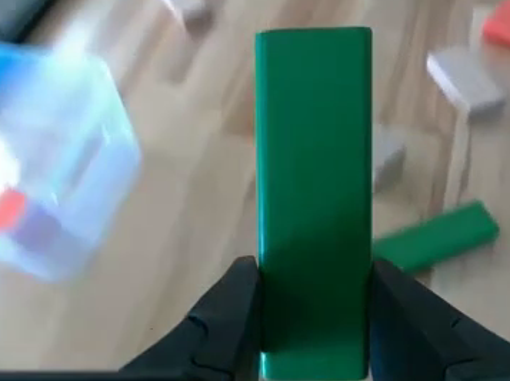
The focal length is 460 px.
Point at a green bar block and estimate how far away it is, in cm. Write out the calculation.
Position in the image: (313, 62)
Edges: (313, 29), (313, 380)
Apparent size = 380 - 29 = 351 px
Actual size ≈ 7.4 cm
Depth = focal length * actual size / apparent size = 460 * 7.4 / 351 = 9.7 cm
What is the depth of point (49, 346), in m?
0.293
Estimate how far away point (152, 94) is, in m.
0.398
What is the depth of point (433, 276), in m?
0.280
